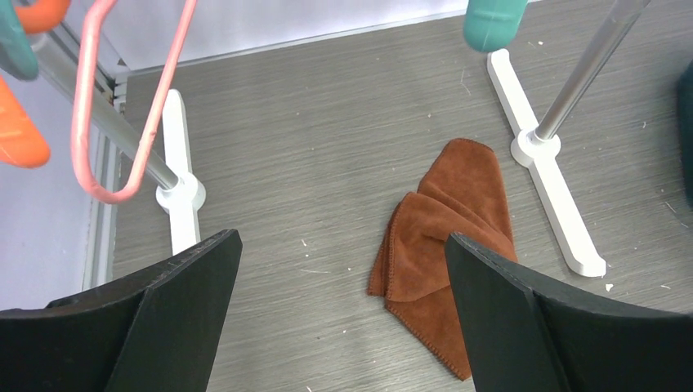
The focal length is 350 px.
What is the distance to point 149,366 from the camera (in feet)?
0.27

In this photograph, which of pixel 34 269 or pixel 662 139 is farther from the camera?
pixel 662 139

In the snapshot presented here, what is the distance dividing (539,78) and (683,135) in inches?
8.37

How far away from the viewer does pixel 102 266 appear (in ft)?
1.50

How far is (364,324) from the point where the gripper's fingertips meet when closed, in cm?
28.7

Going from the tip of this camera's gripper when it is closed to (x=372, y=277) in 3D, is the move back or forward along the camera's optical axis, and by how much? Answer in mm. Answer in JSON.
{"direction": "forward", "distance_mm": 265}

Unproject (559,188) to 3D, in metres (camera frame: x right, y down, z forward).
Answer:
(0.278, -0.013, 0.456)

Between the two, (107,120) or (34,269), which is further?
(34,269)

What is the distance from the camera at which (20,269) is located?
39.1cm

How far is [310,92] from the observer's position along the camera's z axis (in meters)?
0.57

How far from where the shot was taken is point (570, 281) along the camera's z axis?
42.1cm

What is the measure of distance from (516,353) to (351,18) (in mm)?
661

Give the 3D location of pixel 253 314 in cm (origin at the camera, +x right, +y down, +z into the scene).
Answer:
(-10.9, 13.7, 41.5)

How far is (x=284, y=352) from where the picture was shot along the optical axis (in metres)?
0.40

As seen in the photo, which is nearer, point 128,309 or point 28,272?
point 128,309

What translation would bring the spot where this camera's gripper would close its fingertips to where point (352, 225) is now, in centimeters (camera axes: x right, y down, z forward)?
(1.1, 1.8, 31.3)

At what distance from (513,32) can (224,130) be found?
1.655ft

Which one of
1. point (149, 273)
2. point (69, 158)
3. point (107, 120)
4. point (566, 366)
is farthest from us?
point (69, 158)

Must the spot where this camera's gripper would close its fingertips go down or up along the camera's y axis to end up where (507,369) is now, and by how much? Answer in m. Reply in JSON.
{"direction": "down", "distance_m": 0.028}

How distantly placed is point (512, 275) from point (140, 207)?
510 millimetres

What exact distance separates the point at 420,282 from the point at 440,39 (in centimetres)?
44.7

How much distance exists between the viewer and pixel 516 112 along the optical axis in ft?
1.69

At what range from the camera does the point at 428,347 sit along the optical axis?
1.263 ft

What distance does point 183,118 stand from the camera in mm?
542

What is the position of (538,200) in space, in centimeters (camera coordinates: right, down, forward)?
(25.7, 0.3, 47.1)

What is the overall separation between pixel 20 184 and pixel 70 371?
0.49 metres

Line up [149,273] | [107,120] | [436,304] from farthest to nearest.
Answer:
[436,304]
[107,120]
[149,273]
